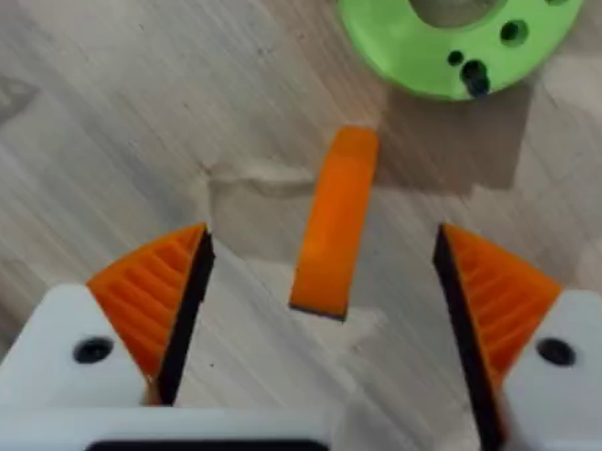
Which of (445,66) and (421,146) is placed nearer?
(445,66)

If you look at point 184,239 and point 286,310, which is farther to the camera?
point 286,310

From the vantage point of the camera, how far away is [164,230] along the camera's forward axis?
0.271 metres

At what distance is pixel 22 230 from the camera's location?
291 millimetres

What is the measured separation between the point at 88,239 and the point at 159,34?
0.412 ft

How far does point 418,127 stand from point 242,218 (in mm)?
101

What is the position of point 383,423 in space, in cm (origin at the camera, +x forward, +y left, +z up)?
(29.8, -5.1, -12.2)

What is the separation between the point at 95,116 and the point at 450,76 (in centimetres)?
17.4

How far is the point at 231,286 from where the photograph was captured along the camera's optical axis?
27.8cm

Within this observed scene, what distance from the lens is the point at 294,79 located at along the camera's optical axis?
223mm

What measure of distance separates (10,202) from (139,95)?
0.109 meters

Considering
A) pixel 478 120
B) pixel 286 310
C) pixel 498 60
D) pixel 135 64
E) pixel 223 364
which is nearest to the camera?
pixel 498 60

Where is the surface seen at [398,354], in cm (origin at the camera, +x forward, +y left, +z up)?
(27.5, -5.5, -7.3)

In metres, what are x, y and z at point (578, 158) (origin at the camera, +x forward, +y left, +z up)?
(0.213, -0.123, 0.030)

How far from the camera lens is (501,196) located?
226mm

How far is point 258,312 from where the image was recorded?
282mm

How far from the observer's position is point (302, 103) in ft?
0.745

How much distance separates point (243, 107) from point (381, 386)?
17.7cm

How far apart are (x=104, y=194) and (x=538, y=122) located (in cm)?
22.1

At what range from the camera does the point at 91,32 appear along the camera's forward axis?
23.3cm

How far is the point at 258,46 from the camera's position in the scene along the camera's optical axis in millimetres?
221

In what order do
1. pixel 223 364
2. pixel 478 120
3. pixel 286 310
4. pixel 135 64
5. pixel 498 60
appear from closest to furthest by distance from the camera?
pixel 498 60 → pixel 478 120 → pixel 135 64 → pixel 286 310 → pixel 223 364
